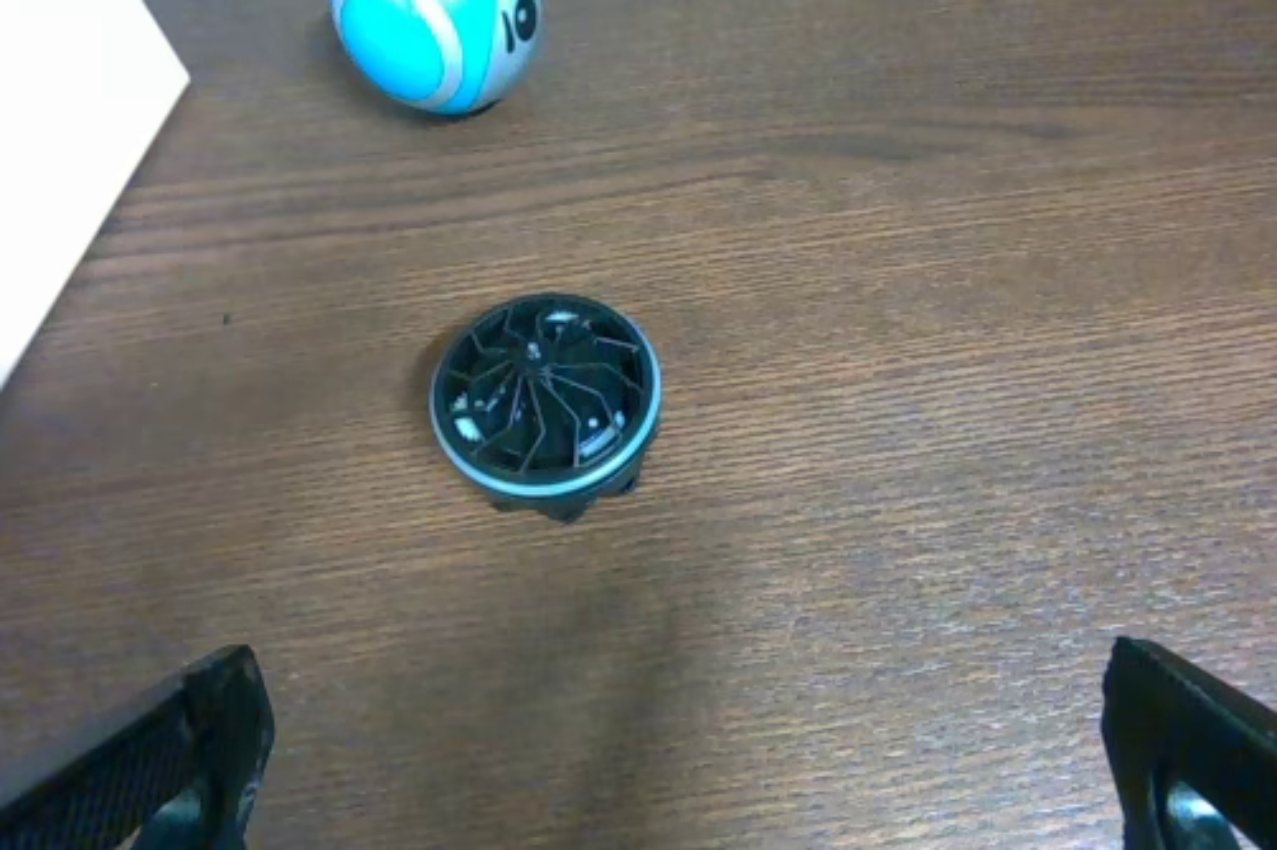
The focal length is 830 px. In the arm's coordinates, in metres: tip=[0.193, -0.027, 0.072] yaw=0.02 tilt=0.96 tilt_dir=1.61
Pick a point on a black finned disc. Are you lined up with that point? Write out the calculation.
Black finned disc: pixel (544, 402)
Where the gripper would land, going straight down: (671, 771)
Offset right in the picture ≈ -0.029 m
Offset up in the picture ≈ 0.073 m
Picture right, in the arm's axes = (cos(yaw), sin(yaw)) = (cos(0.02), sin(0.02)) = (1.000, 0.020)
Picture up, in the arm's axes = (-sin(yaw), cos(yaw)) = (-0.020, 1.000)
Move = offset right × picture right + offset up × picture up = -0.029 × (1.000, 0.020) + 0.073 × (-0.020, 1.000) = (-0.030, 0.072) m
Target = tip + move = (0.193, -0.027) + (-0.030, 0.072) = (0.163, 0.045) m
Distance to move = √((-0.030)² + 0.072²) = 0.078 m
Lined up (within 0.02 m)? 0.078 ≥ 0.02, so no
